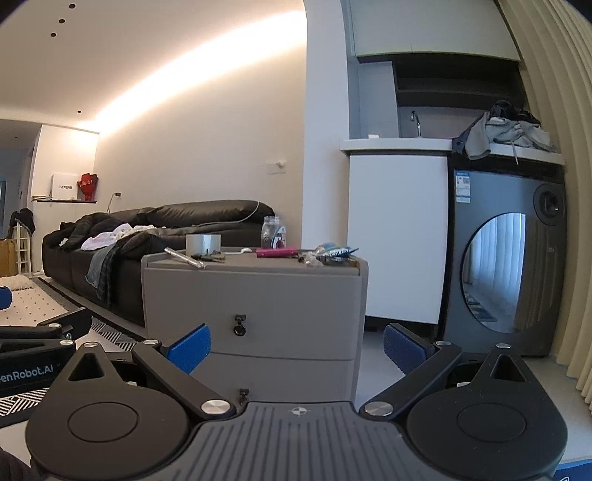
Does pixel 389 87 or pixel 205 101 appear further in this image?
pixel 205 101

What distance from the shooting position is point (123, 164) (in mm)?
3006

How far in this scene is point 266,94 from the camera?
2012 mm

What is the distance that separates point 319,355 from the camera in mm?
483

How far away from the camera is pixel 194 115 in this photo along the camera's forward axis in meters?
2.368

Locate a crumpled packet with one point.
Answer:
(335, 252)

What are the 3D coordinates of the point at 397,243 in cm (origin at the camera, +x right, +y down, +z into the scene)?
(44.8, -8.5, 117.1)

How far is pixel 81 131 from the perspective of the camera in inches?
123.86

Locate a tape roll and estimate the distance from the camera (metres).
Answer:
(202, 244), 0.654 metres

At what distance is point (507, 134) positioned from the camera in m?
0.860

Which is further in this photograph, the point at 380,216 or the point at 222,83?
the point at 222,83

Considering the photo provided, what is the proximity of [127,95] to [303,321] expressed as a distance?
167.18 inches

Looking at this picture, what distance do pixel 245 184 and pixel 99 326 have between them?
154.5cm

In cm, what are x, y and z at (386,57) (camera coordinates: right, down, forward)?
(57.4, -130.8, 132.3)

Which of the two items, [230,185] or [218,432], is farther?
[230,185]

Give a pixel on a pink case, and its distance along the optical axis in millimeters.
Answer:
[276, 252], 688 millimeters

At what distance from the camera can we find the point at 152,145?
2.683 metres

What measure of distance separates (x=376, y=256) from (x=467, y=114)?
126.6 cm

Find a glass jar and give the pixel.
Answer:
[273,232]

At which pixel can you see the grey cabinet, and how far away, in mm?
(255, 307), 481 mm

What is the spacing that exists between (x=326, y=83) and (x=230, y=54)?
1.534m

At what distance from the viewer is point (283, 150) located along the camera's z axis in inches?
79.06
